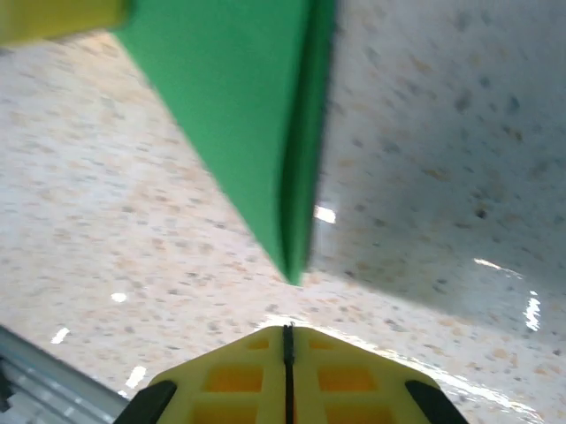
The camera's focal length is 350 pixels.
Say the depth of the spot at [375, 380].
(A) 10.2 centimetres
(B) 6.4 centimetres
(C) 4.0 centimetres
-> (B)
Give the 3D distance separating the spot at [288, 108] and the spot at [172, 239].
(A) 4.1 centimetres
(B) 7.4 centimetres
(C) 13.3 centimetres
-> (B)
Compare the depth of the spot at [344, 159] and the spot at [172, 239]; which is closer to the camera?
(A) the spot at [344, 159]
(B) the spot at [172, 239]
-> (A)
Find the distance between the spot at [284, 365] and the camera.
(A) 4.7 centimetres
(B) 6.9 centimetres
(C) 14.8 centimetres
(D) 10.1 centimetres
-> (B)
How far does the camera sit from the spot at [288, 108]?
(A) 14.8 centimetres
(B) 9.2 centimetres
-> (B)
